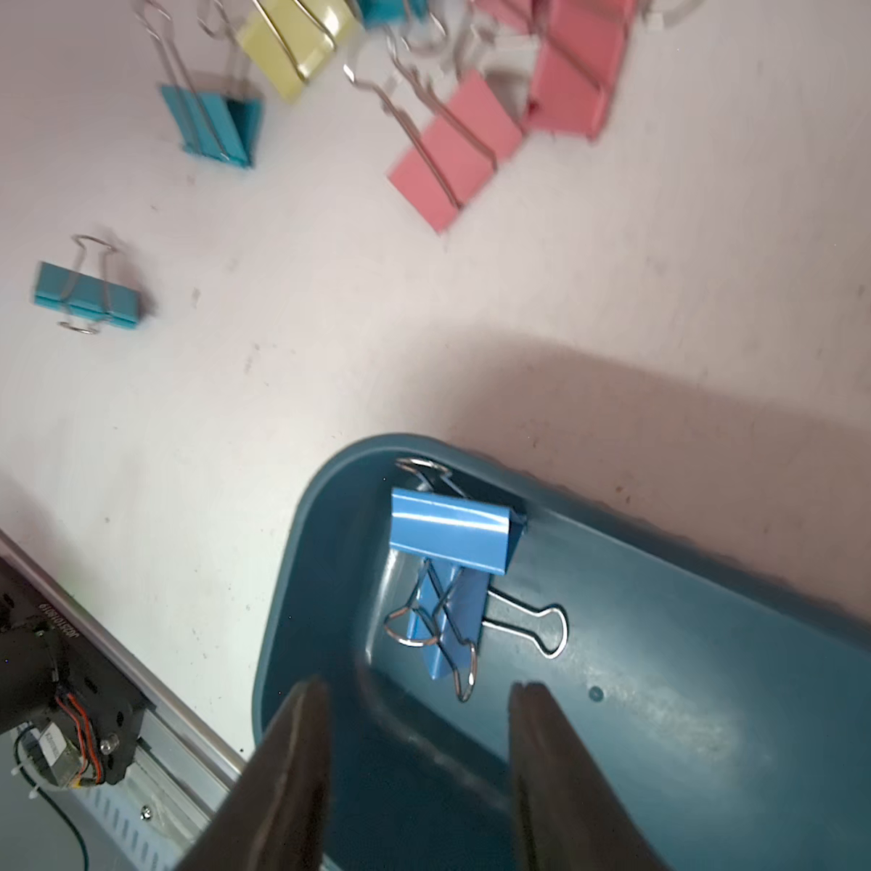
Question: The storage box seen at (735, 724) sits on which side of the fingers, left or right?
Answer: right

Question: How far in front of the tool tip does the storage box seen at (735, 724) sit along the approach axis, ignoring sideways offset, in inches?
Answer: 2.2

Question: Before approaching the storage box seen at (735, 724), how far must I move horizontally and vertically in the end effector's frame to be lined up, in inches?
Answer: 4.4 right, 3.3 down

